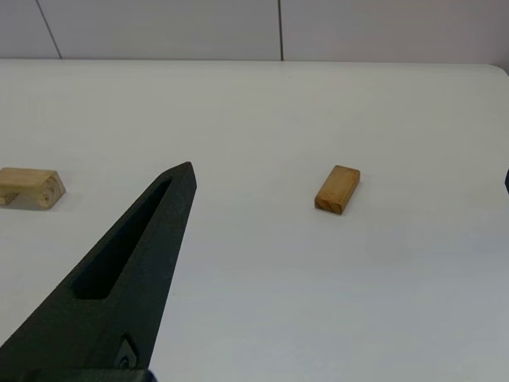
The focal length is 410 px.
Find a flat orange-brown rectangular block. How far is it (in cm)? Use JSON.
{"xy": [337, 188], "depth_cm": 37.7}
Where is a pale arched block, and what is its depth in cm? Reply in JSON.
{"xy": [27, 186], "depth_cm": 37.0}
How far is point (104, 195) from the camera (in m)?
0.398
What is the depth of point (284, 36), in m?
0.619
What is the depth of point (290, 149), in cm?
46.0
